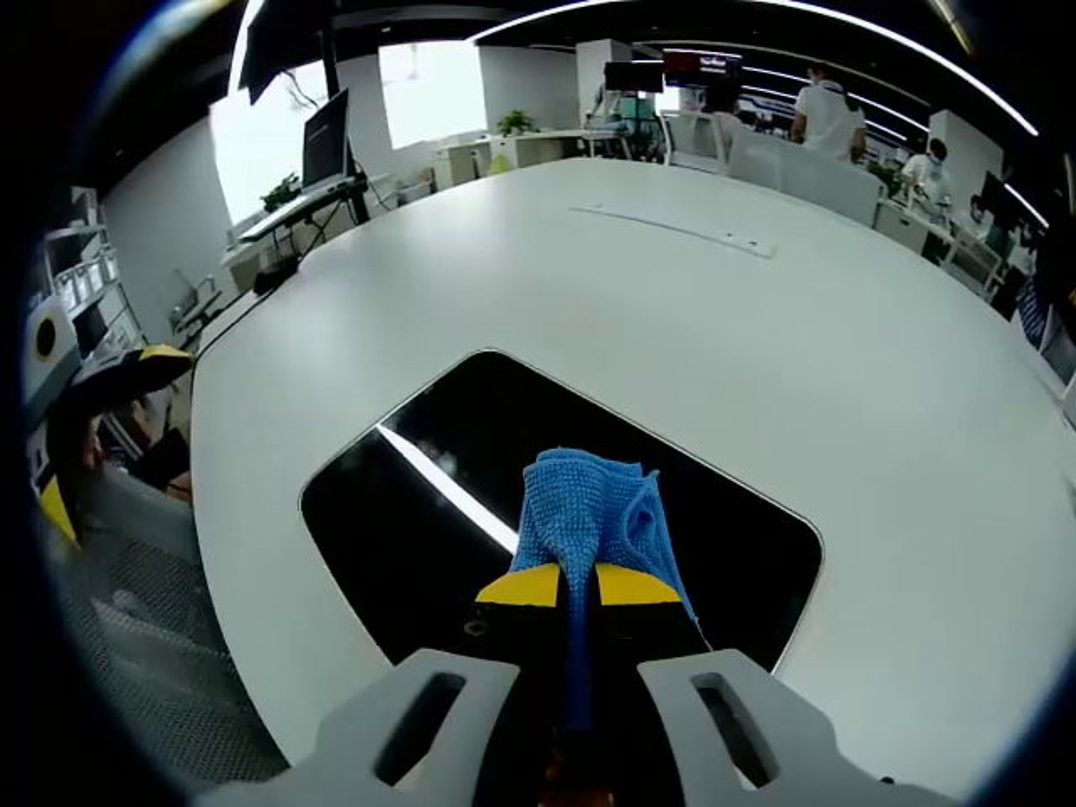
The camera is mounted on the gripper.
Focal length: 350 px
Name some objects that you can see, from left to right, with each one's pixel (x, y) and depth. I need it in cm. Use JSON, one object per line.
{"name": "black glass panel", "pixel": [406, 557], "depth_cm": 13.3}
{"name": "green potted plant", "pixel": [515, 121], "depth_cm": 308.8}
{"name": "gray mesh chair", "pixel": [693, 140], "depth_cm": 155.5}

